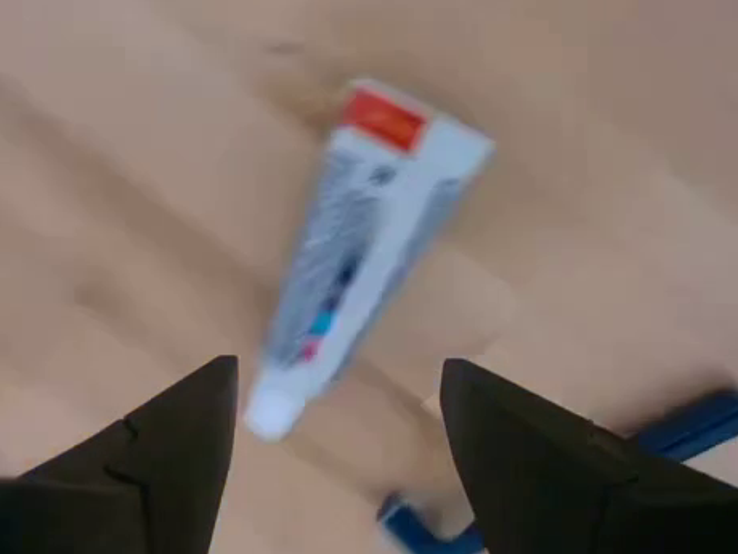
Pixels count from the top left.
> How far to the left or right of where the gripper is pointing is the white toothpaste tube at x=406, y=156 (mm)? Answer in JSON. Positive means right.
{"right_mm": 15}
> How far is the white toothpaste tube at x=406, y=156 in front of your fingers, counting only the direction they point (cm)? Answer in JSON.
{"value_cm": 3.2}
